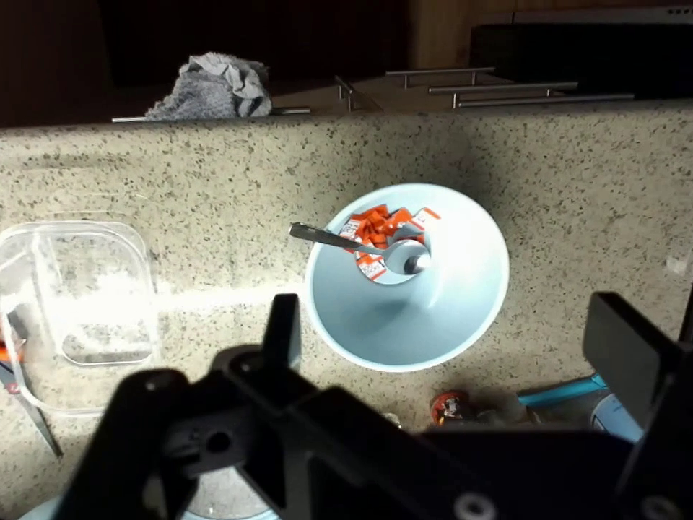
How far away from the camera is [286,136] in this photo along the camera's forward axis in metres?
0.482

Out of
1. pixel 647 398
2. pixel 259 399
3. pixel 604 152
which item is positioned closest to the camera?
pixel 259 399

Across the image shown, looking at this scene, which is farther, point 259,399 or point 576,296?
point 576,296

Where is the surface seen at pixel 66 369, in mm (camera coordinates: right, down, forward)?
(-289, 113, 547)

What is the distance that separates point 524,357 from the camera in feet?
2.009

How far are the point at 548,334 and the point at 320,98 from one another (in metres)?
0.502

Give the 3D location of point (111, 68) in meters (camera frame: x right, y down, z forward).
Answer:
(-0.516, -0.420, 1.166)

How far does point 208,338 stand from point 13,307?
7.34 inches

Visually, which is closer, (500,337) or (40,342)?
(40,342)

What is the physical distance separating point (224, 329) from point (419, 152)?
0.877ft

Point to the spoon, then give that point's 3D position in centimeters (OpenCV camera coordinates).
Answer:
[403,254], at (5.6, -0.5, 52.3)

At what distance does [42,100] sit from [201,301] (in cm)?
48.5

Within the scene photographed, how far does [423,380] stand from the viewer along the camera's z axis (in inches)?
23.94

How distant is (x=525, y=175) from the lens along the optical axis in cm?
52.4

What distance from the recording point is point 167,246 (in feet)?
1.671

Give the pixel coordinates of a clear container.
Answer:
[72, 326]

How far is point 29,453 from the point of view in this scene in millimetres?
581

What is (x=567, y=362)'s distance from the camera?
622mm

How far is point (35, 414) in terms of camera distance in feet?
1.835
